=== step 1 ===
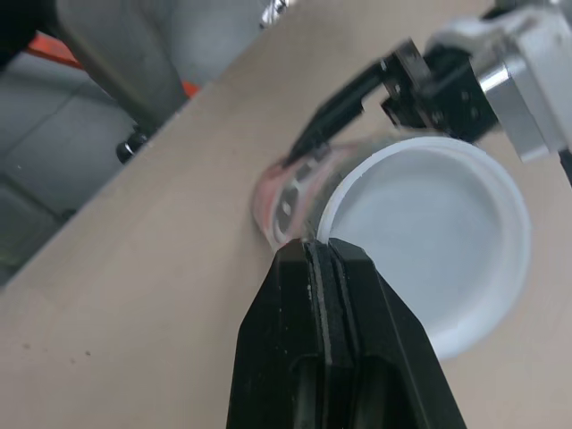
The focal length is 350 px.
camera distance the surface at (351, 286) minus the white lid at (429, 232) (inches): -2.0
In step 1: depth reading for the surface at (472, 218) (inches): 4.6
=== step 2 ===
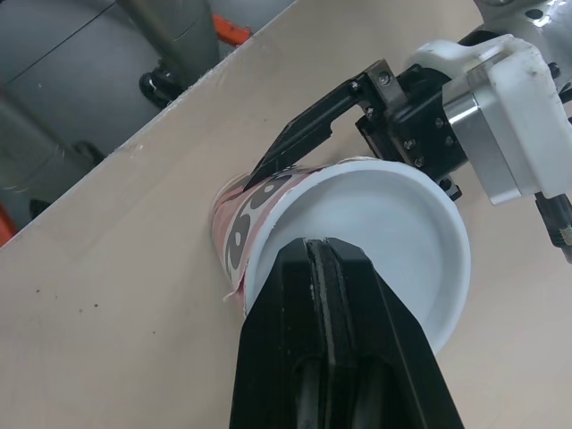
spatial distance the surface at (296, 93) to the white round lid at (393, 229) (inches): 6.1
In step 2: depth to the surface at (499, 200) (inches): 4.6
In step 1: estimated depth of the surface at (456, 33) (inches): 5.8
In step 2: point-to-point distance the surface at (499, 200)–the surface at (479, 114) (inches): 1.2
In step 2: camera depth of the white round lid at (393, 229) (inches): 4.2
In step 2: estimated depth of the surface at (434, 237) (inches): 4.2
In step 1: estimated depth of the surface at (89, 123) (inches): 33.1
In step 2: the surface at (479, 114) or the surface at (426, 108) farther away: surface at (426, 108)
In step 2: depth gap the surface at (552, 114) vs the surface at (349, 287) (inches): 1.1
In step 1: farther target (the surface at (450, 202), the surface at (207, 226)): surface at (207, 226)
